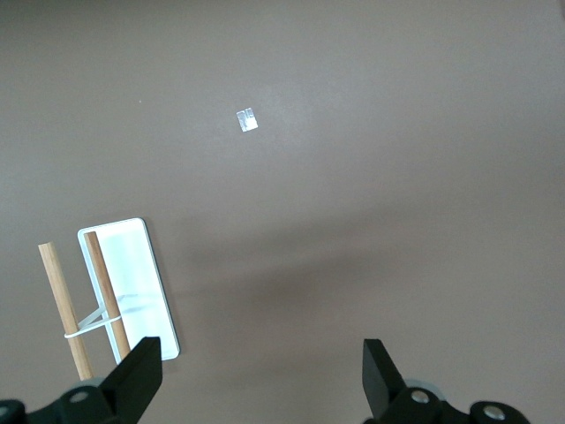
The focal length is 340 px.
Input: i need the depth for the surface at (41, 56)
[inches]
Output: It's 19.4 in away.
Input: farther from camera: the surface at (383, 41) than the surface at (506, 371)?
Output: no
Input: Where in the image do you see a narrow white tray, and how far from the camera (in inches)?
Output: (132, 264), 21.2 in
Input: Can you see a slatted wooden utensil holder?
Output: no
